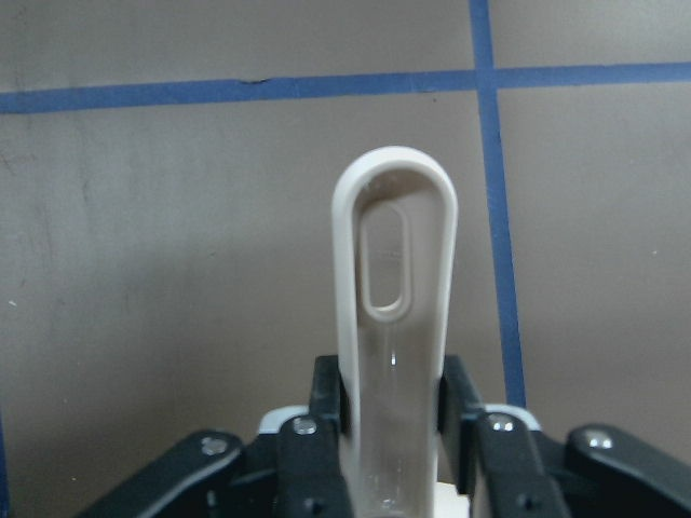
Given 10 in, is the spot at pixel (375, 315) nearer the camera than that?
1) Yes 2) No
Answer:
1) Yes
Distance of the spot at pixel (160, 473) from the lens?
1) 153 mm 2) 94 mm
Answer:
2) 94 mm
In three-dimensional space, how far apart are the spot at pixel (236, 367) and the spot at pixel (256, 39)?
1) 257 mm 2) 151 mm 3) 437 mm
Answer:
2) 151 mm
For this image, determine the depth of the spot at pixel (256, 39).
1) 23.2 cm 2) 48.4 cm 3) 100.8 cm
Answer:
1) 23.2 cm
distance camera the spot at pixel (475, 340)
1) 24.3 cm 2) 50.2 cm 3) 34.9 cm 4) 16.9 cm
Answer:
1) 24.3 cm
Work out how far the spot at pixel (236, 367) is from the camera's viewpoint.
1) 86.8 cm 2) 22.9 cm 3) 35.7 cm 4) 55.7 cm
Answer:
2) 22.9 cm
